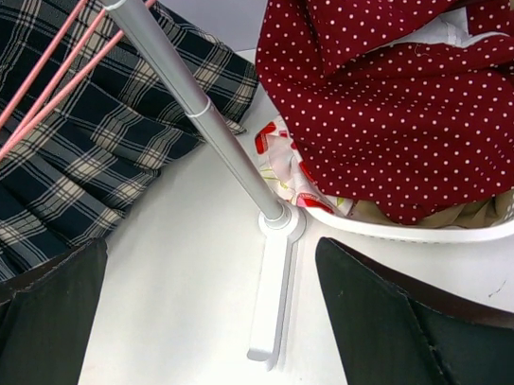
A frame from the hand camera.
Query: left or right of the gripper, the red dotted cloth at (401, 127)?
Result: That's right.
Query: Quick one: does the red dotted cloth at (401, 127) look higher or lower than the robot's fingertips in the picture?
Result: The red dotted cloth at (401, 127) is higher in the picture.
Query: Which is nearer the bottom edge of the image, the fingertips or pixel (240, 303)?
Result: Pixel (240, 303) is closer to the bottom edge than the fingertips.
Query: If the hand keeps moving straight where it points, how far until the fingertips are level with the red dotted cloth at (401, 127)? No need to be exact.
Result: Around 19 cm forward.
